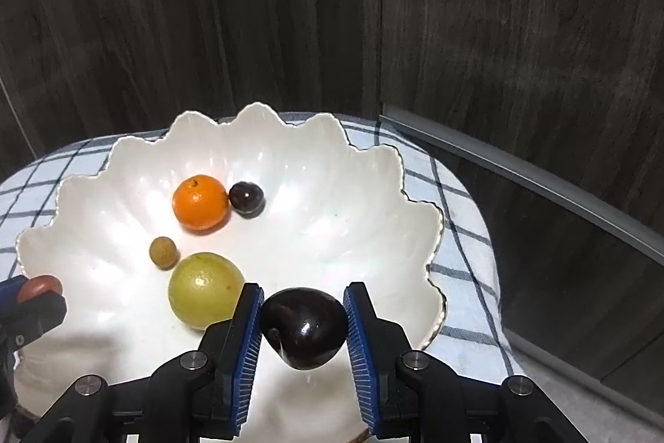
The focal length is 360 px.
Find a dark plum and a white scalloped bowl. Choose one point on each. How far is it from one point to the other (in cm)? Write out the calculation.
Dark plum: at (305, 328), depth ≈ 10.2 cm
White scalloped bowl: at (327, 203), depth ≈ 27.1 cm
Gap in the image plane ≈ 3.9 cm
Depth gap = 27.1 - 10.2 = 16.9 cm
Distance = sqrt(gap in the image plane^2 + depth gap^2) = sqrt(3.9^2 + 16.9^2) = 17.3 cm
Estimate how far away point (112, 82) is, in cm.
55.8
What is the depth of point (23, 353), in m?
0.147
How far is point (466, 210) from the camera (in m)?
0.283
